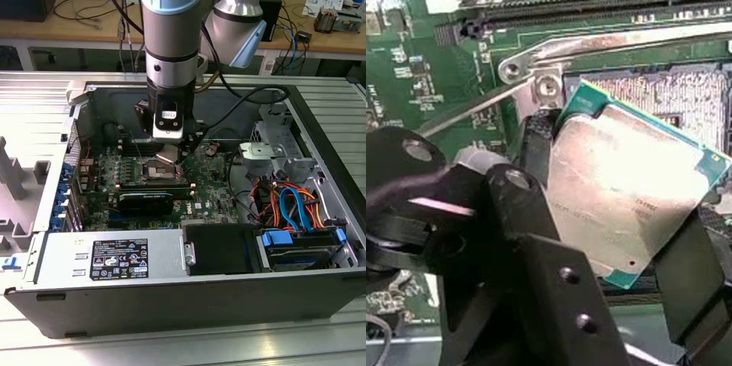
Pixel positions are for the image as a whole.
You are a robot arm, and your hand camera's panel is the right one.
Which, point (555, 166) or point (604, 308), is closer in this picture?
point (604, 308)

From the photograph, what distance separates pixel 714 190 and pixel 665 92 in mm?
46

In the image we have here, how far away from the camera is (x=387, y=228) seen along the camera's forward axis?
0.11 meters

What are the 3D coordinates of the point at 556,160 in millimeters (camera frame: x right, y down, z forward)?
(2, -6, 143)

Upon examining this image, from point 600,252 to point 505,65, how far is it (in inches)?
2.92

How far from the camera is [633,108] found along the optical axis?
0.14 meters

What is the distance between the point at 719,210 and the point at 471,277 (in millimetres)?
134

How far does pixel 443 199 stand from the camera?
0.11m

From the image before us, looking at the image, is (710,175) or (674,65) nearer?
(710,175)

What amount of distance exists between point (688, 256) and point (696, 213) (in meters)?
0.01

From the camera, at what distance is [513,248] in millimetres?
95

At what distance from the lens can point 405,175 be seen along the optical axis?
101 mm

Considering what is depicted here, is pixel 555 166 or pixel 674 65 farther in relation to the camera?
pixel 674 65

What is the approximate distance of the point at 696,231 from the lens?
0.484 feet

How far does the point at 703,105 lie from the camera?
19.3cm

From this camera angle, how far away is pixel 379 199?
0.10 meters

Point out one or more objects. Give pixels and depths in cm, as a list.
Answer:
- cpu (624,170): 14.4 cm

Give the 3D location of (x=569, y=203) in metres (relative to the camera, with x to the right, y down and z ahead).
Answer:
(0.006, 0.006, 0.151)
